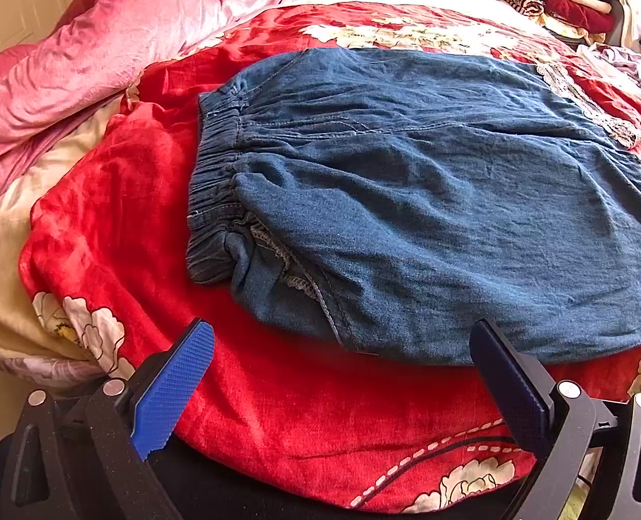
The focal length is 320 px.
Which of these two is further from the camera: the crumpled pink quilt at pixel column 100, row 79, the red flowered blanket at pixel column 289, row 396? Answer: The crumpled pink quilt
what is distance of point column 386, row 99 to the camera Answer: 243 mm
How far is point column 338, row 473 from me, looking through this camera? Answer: 135 mm
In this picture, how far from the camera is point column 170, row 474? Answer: 123 mm
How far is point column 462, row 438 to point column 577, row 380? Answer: 88 mm
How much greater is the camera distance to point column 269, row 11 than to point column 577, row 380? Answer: 409 mm
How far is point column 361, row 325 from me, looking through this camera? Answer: 144 mm
